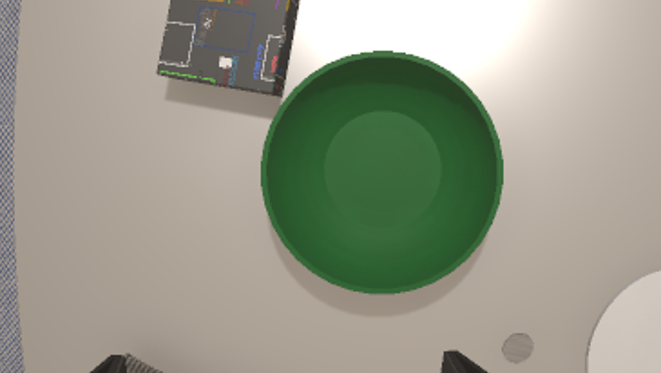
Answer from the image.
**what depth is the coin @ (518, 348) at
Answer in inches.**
12.3 inches

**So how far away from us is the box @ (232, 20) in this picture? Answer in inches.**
11.2 inches

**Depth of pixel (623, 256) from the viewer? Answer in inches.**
11.9 inches

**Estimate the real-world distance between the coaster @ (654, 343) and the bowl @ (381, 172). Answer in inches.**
8.0 inches

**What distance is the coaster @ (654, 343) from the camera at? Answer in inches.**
11.8 inches

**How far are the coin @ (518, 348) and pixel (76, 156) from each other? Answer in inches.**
11.8 inches

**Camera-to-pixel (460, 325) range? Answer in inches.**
12.4 inches

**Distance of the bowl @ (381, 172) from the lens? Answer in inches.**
12.2 inches

